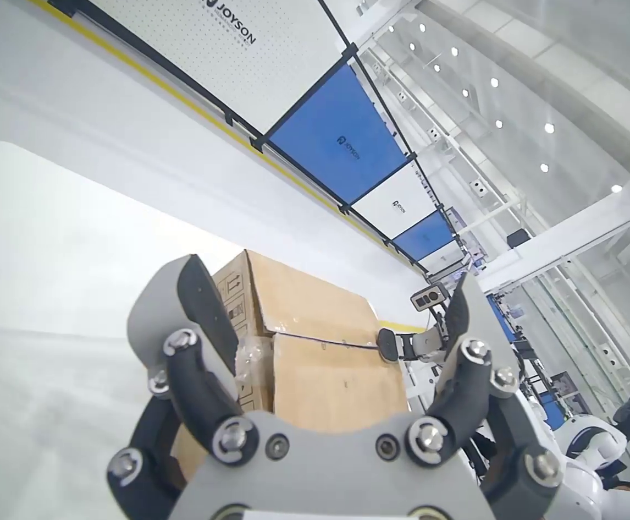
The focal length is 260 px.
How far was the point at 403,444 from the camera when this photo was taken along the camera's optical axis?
5.6 centimetres

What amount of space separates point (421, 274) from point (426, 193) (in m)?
2.33

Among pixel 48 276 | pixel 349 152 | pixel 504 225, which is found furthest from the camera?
pixel 504 225

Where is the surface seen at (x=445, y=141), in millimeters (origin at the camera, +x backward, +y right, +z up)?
(-6236, 3224, 2951)

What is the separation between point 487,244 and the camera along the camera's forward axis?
5.75 meters

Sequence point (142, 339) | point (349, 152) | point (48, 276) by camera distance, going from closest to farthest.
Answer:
point (142, 339)
point (48, 276)
point (349, 152)

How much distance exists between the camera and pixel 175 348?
0.260 ft

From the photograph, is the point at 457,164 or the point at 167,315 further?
the point at 457,164

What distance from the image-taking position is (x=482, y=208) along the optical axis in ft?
19.23

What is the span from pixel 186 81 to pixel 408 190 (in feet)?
8.59

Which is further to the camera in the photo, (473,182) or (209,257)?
(473,182)

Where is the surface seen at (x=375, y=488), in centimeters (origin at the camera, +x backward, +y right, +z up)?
(-5.0, 1.2, -4.6)

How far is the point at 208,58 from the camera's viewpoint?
69.91 inches

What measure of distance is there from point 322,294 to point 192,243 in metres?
0.26

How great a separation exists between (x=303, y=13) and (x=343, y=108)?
750mm

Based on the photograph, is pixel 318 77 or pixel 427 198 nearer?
pixel 318 77

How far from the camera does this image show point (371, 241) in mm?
3696

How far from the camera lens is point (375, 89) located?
2220 millimetres

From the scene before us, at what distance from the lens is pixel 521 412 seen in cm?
6.7

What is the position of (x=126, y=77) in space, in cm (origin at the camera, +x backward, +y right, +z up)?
(-149.7, -108.4, 104.3)

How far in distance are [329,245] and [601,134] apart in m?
5.28

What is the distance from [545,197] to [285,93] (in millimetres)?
6187

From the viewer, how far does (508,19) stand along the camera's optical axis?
4.59 metres
